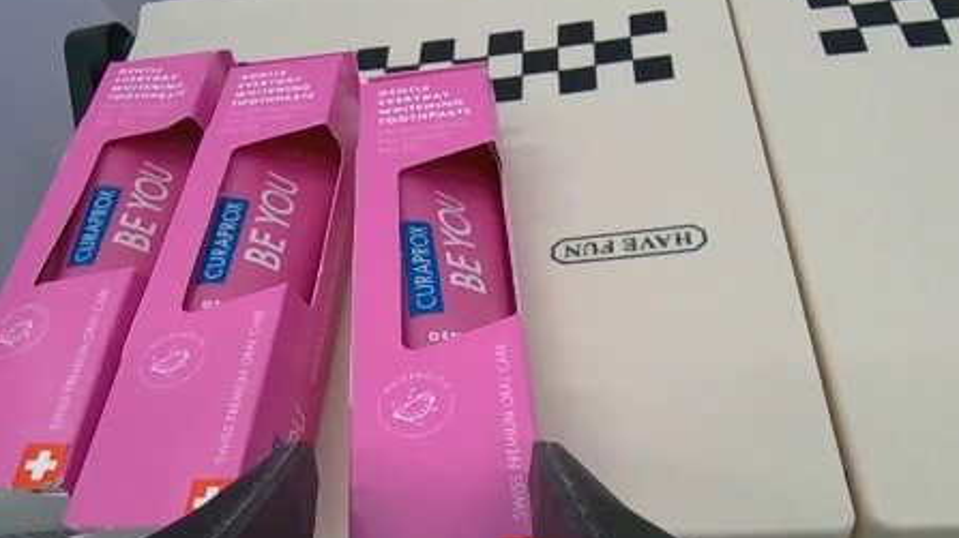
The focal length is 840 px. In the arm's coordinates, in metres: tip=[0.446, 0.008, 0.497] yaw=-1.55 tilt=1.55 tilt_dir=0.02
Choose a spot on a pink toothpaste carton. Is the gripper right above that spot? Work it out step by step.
Pink toothpaste carton: at (222, 376)
Where the gripper would land: (424, 487)
Gap right in the image ≈ -0.044 m
Gap up in the image ≈ 0.031 m
Image right, in the arm's axes = (cos(yaw), sin(yaw)) = (cos(-1.55), sin(-1.55)) = (0.021, -1.000)
Image up, in the arm's axes = (-sin(yaw), cos(yaw)) = (1.000, 0.021)
Move = gap right × image right + gap up × image up = -0.044 × (0.021, -1.000) + 0.031 × (1.000, 0.021) = (0.030, 0.045) m
Goal = tip + move = (0.446, 0.008) + (0.030, 0.045) = (0.476, 0.053) m
Length of the move = √(0.030² + 0.045²) = 0.054 m
Lined up (within 0.02 m)? 0.054 ≥ 0.02, so no
